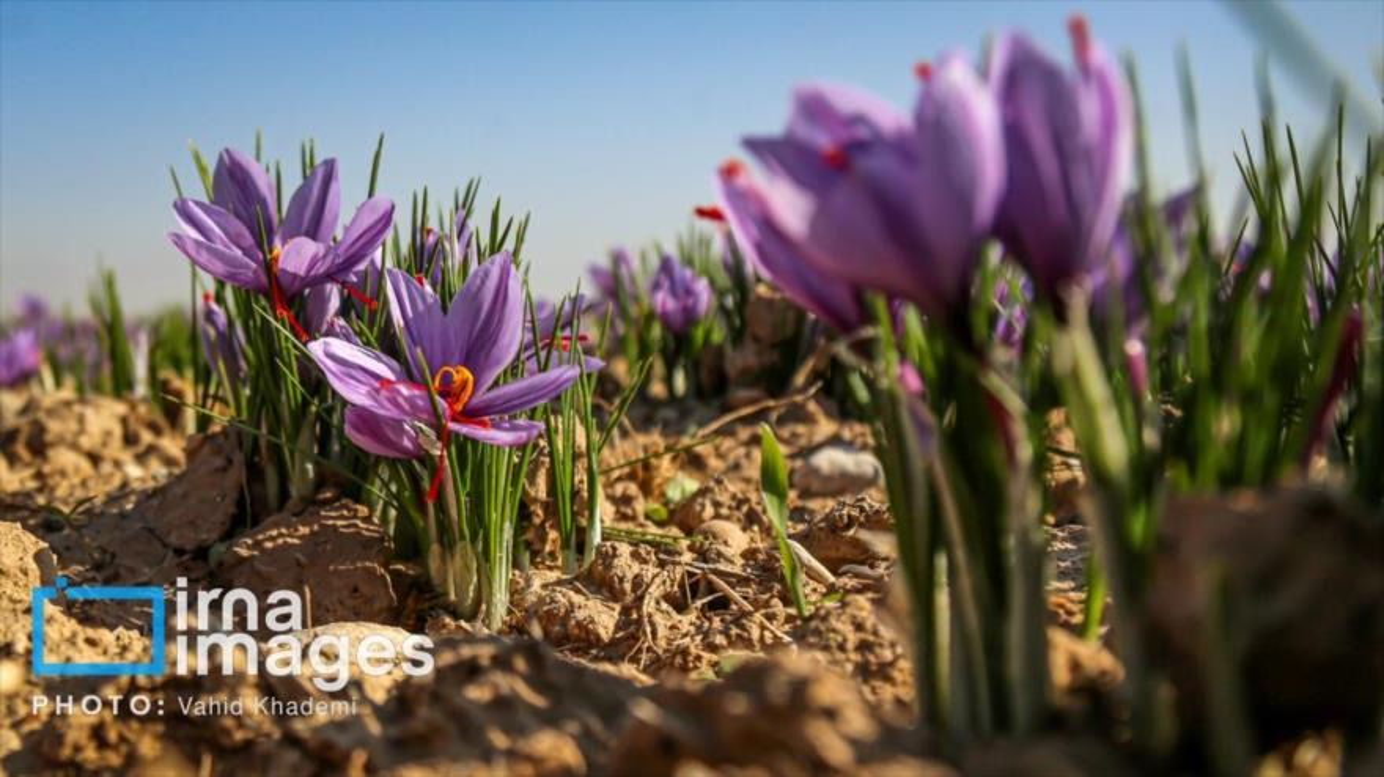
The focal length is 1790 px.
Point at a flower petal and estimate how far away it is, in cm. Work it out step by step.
Pixel: (784, 255)
Edges: (717, 180), (853, 329)
Apparent size = sqrt((853 - 717)**2 + (329 - 180)**2) = 202 px
True size ~ 3.5 cm
Distance from the camera = focal length * true size / apparent size = 1790 * 3.5 / 202 = 31.0 cm
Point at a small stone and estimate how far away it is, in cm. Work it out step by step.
Pixel: (837, 472)
Edges: (793, 477), (881, 467)
Apparent size = sqrt((881 - 793)**2 + (477 - 467)**2) = 89 px
True size ~ 3.1 cm
Distance from the camera = focal length * true size / apparent size = 1790 * 3.1 / 89 = 62.3 cm
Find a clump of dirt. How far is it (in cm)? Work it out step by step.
Pixel: (318, 562)
Edges: (228, 546), (393, 579)
Apparent size = sqrt((393 - 228)**2 + (579 - 546)**2) = 168 px
True size ~ 4.5 cm
Distance from the camera = focal length * true size / apparent size = 1790 * 4.5 / 168 = 47.9 cm
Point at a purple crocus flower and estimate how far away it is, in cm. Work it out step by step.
Pixel: (1062, 156)
Edges: (1062, 294), (1074, 18)
Apparent size = sqrt((1074 - 1062)**2 + (294 - 18)**2) = 276 px
True size ~ 4.5 cm
Distance from the camera = focal length * true size / apparent size = 1790 * 4.5 / 276 = 29.2 cm
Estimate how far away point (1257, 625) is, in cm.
27.9
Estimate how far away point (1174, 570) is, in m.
0.284
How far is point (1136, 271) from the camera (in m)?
0.300
